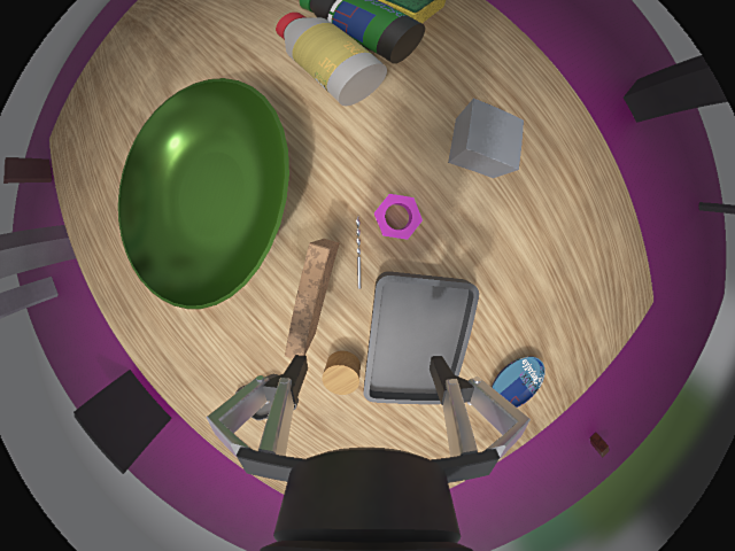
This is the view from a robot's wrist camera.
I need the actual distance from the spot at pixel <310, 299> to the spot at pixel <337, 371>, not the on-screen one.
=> about 7.7 cm
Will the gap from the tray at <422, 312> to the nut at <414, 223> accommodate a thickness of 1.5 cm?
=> yes
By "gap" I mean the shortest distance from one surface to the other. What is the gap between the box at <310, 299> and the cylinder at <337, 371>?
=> about 2.5 cm
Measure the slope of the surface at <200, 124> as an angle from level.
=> about 36 degrees
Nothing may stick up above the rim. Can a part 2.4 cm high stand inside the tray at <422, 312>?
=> no
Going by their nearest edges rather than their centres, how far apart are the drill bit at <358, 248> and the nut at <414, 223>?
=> about 1.2 cm
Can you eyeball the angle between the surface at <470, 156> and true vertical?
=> about 1 degree
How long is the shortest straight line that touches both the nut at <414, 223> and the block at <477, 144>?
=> about 4.7 cm
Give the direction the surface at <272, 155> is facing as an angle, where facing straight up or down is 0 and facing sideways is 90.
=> about 45 degrees
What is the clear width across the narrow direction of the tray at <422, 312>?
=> about 7.7 cm
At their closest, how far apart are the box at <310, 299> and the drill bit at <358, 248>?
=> about 1.4 cm
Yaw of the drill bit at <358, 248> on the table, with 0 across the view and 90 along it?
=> about 89 degrees
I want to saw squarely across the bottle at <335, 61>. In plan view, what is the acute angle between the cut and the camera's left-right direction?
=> about 42 degrees
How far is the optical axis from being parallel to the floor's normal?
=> about 12 degrees
